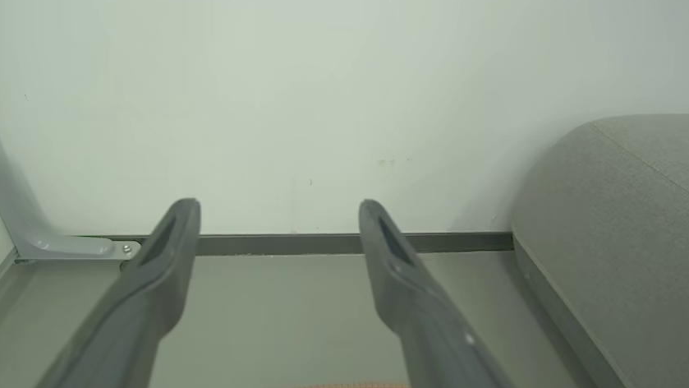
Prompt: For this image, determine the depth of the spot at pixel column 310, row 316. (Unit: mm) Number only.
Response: 666

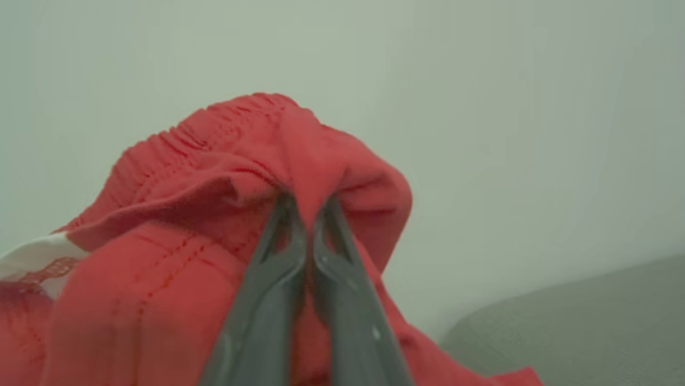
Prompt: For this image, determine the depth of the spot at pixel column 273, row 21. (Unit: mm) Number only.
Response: 532

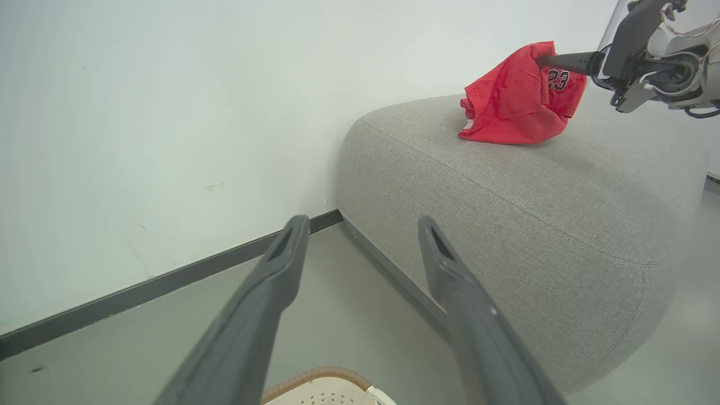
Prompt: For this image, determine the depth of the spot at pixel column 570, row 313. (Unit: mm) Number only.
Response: 306

